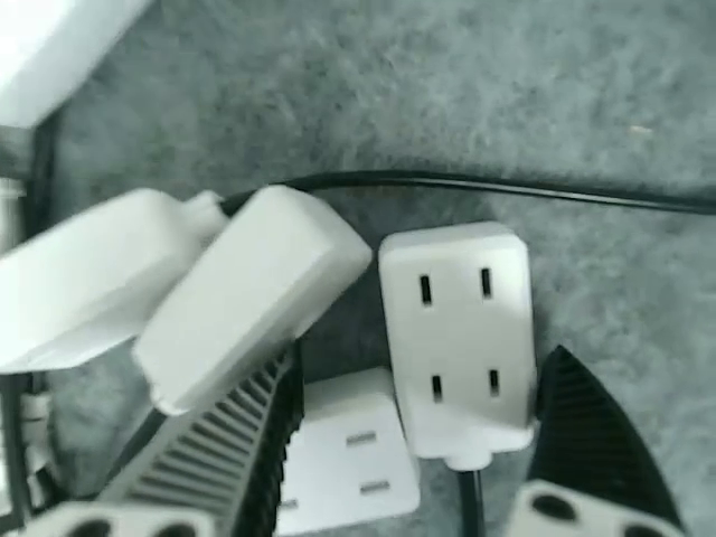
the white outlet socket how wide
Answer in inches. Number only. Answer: 1.2
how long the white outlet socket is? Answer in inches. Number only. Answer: 2.2
